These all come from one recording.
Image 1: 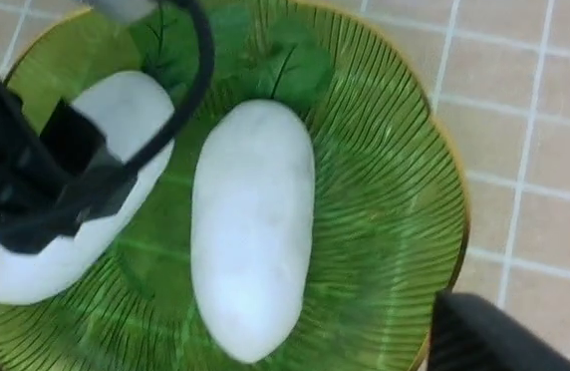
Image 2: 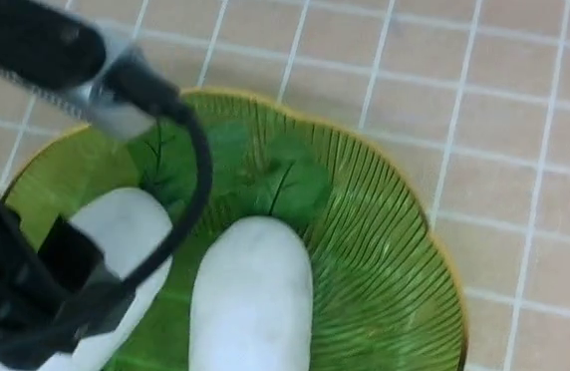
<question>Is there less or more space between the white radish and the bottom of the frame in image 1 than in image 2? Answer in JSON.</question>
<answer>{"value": "more"}</answer>
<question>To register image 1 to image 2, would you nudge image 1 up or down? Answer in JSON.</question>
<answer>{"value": "down"}</answer>
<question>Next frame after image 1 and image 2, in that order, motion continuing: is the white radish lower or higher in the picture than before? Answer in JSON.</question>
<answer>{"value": "lower"}</answer>
